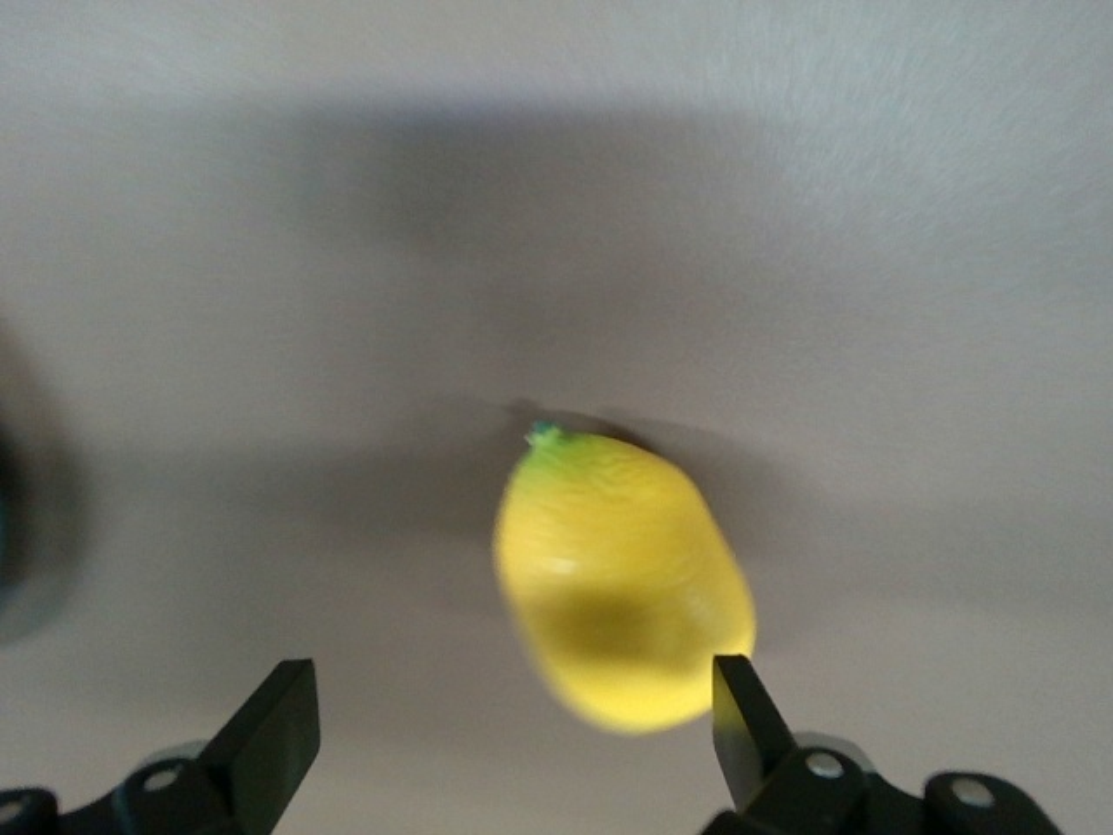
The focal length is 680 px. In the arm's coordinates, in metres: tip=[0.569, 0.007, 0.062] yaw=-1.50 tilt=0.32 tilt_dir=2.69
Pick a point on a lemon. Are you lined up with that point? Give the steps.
Lemon: pixel (623, 587)
Where the gripper would land: (533, 608)
Error right in the image: about 0.024 m
Error up in the image: about 0.010 m
Image right, in the arm's axes = (cos(yaw), sin(yaw)) = (cos(-1.50), sin(-1.50)) = (0.071, -0.997)
Image up, in the arm's axes = (-sin(yaw), cos(yaw)) = (0.997, 0.071)
Move = error right * image right + error up * image up = 0.024 * (0.071, -0.997) + 0.010 * (0.997, 0.071) = (0.012, -0.023) m
New position = tip + move = (0.569, 0.007) + (0.012, -0.023) = (0.581, -0.016) m
Length of the move = sqrt(0.012^2 + (-0.023)^2) = 0.026 m
Lined up (within 0.02 m)? 0.026 >= 0.02, so no
